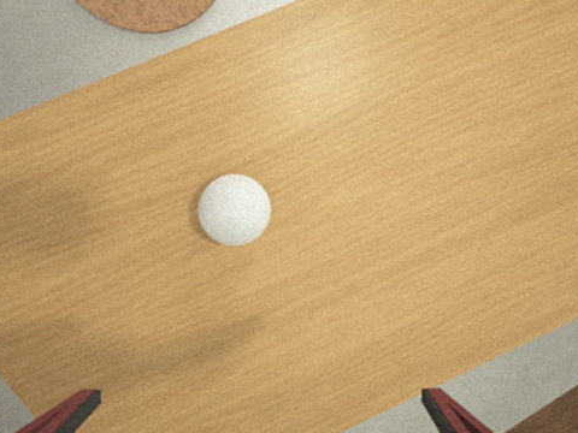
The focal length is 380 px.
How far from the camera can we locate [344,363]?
296mm

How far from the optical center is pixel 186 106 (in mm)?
231

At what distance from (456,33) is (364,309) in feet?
0.66

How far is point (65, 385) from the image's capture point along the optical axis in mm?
266

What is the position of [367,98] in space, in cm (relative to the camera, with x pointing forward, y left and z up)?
(24.5, -5.1, 7.7)

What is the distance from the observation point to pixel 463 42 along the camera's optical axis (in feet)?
0.80

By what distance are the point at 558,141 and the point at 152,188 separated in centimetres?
28.9

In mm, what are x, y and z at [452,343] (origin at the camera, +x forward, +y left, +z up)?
(306, -134, -104)

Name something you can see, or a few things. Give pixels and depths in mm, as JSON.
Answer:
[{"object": "ball", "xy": [234, 209], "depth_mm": 208}]

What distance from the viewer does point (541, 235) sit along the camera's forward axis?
292 millimetres

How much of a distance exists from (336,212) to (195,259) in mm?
101

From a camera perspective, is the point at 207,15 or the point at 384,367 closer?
the point at 207,15

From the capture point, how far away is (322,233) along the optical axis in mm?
265

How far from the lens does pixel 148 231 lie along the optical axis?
247mm

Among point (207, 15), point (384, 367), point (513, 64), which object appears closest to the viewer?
point (207, 15)

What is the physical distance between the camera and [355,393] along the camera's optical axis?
305mm

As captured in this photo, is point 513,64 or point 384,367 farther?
point 384,367

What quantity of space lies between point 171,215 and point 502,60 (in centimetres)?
24.4
